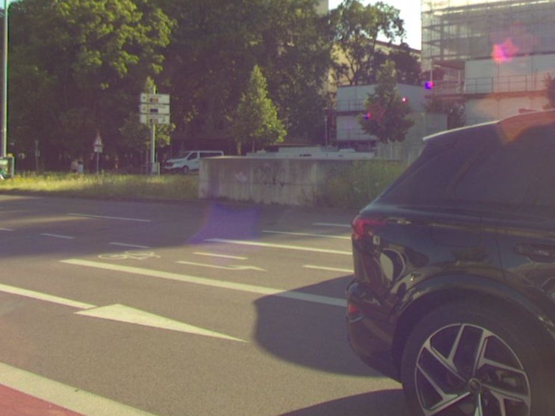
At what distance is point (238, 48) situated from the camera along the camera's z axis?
72.0 meters

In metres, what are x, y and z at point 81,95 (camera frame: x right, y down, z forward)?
(-18.45, -10.30, 68.60)

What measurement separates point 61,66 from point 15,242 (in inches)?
2152

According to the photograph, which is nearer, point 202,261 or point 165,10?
point 202,261

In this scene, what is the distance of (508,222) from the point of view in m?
3.30

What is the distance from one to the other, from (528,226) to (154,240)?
9.46 metres

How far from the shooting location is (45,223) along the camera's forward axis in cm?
1536

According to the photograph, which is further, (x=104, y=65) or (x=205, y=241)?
(x=104, y=65)

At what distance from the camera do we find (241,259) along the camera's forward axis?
9881mm

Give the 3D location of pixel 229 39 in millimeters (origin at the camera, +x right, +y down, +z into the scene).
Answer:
(-4879, -16460, 72580)

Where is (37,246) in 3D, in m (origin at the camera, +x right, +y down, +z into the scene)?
(-3.81, 0.58, 11.79)

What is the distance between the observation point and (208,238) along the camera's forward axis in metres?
12.4

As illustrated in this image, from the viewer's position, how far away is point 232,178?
18.1 metres

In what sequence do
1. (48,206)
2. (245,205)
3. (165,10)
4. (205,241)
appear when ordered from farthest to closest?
(165,10) > (48,206) > (245,205) > (205,241)

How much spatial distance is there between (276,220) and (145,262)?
214 inches

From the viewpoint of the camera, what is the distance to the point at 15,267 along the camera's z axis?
379 inches

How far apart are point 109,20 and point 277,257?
181 ft

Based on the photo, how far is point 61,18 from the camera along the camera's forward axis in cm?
6068

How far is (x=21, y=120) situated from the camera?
59200 mm

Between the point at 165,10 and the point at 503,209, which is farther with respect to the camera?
the point at 165,10

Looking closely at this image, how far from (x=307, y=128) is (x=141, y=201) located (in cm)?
5850

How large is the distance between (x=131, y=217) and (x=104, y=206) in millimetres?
3557

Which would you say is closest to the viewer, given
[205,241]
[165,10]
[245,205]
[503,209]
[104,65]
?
[503,209]
